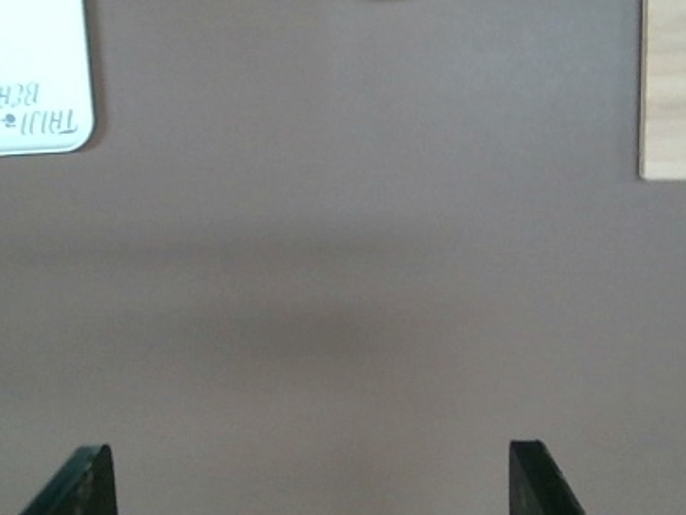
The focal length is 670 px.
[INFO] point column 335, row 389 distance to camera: 69.3 cm.
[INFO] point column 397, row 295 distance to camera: 66.5 cm.
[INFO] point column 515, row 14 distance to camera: 60.1 cm.
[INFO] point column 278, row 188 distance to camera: 66.2 cm.
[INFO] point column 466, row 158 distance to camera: 63.1 cm.
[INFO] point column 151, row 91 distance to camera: 66.2 cm.
